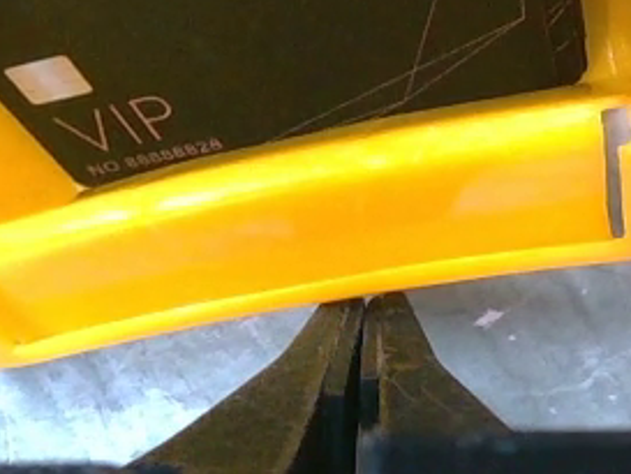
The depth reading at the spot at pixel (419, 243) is 12 cm.
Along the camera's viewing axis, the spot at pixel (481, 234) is 12 cm out.
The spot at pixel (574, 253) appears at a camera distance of 11 cm.
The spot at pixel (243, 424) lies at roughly 9 cm from the camera.
